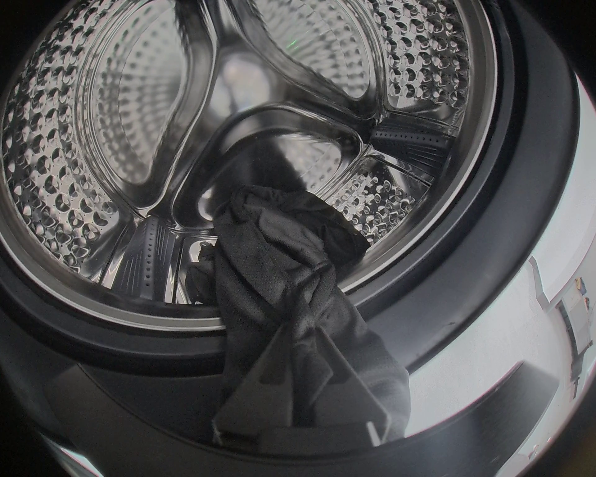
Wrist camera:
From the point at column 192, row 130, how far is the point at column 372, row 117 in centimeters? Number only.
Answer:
30.8
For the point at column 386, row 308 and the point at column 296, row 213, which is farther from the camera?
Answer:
point at column 296, row 213
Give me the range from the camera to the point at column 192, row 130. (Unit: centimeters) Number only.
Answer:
16.2
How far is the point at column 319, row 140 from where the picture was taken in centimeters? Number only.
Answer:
25.5
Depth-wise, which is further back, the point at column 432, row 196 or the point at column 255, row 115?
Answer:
point at column 255, row 115
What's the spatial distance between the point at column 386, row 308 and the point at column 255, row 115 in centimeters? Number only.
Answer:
25.9
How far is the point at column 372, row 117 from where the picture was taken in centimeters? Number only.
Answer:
24.9
